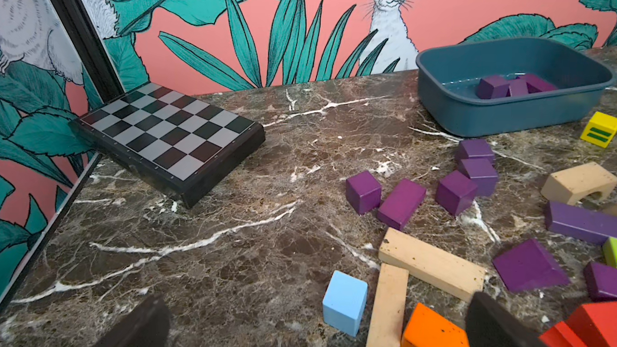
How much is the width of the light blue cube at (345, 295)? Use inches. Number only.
1.2
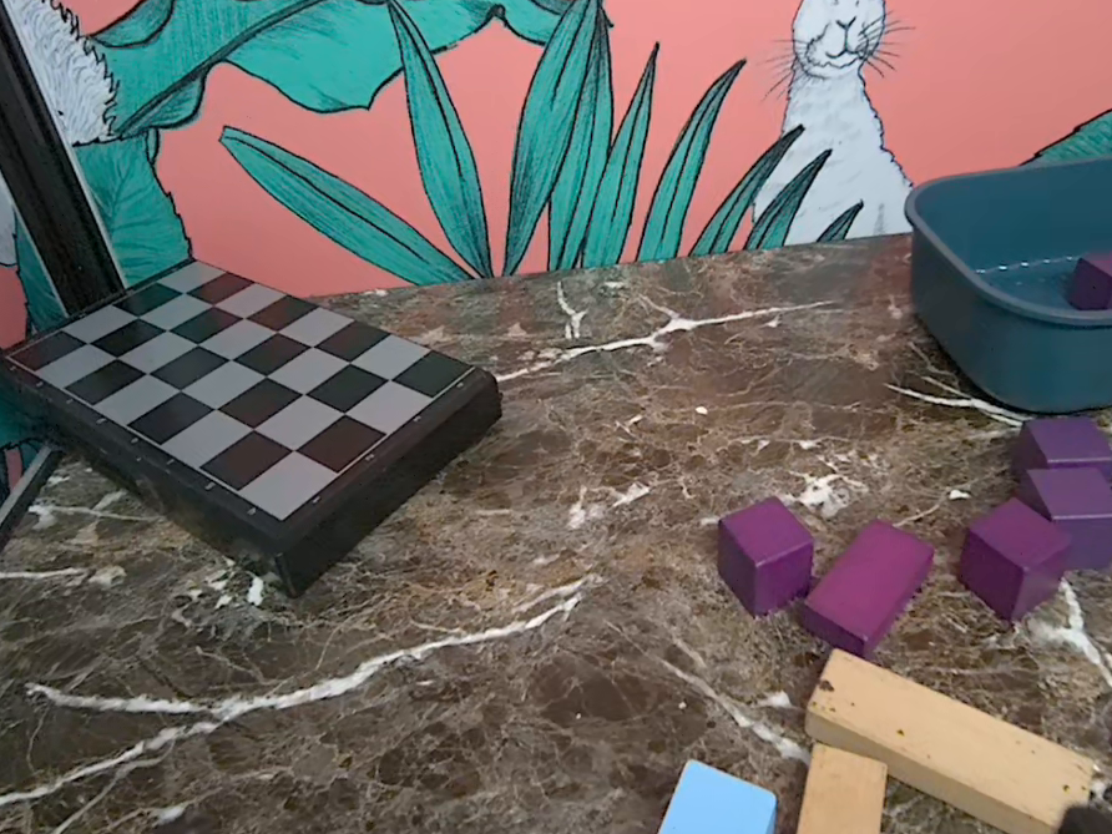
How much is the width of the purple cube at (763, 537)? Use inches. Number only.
1.6
